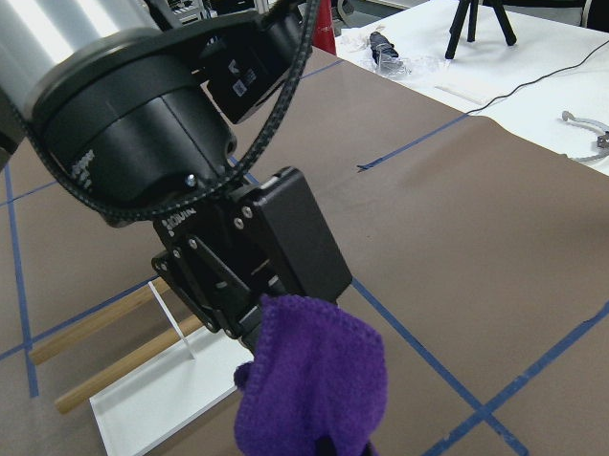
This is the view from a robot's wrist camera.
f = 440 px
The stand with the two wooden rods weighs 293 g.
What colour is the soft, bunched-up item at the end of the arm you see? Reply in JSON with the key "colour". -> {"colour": "purple"}
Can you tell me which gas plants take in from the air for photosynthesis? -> Carbon dioxide
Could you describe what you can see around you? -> A black and silver robot arm reaches over a brown surface marked with blue lines, with a bunched purple cloth at its gripper. Beside it is a white, flat-based stand with two wooden rods. In the background, a white surface holds some cables, clear plastic and the legs of a black stand.
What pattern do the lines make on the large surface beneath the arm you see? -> A grid of crossing lines
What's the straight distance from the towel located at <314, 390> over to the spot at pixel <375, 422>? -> Approx. 0.022 m.
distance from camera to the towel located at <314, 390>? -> Approx. 0.147 m.
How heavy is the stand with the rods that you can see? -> 293 g
